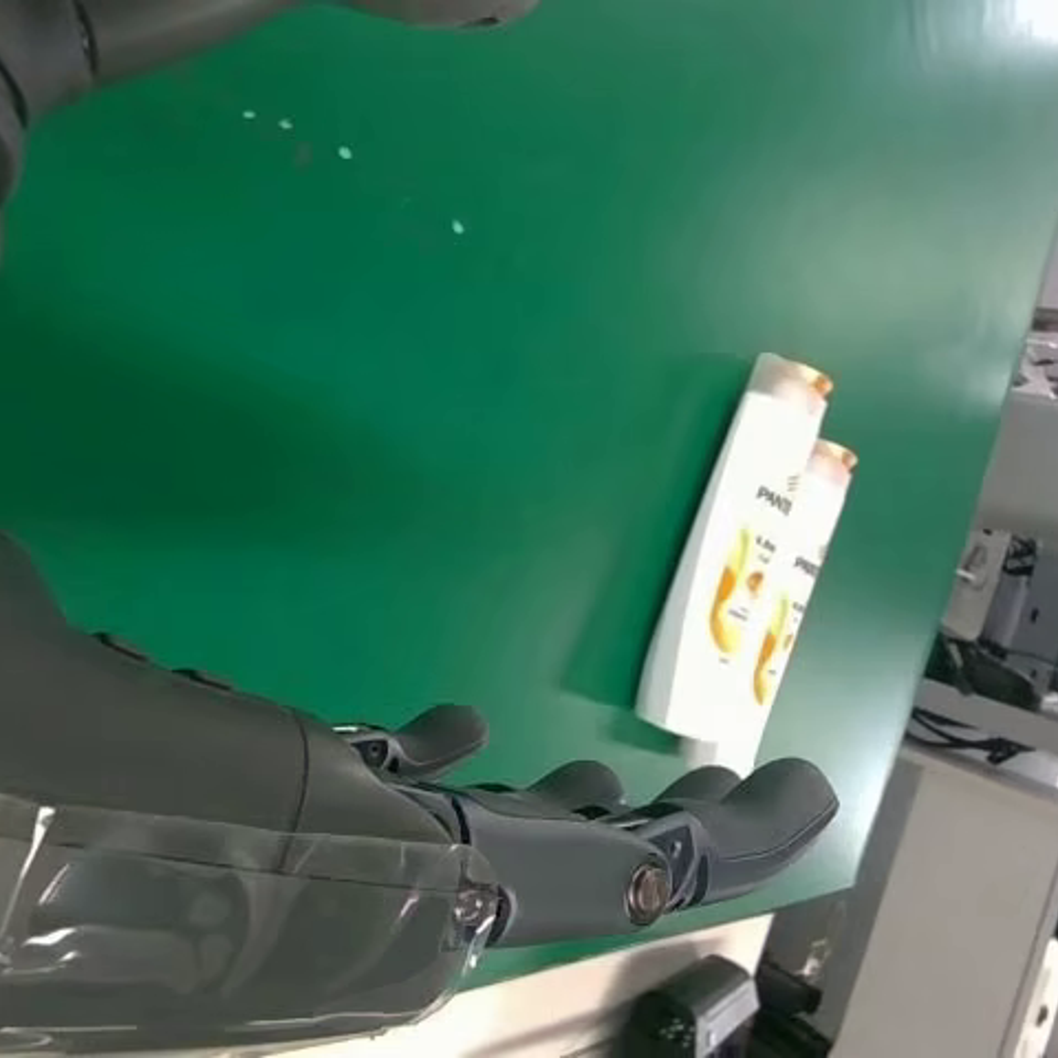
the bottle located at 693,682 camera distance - 46.1 centimetres.
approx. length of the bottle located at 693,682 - 19.1 centimetres.
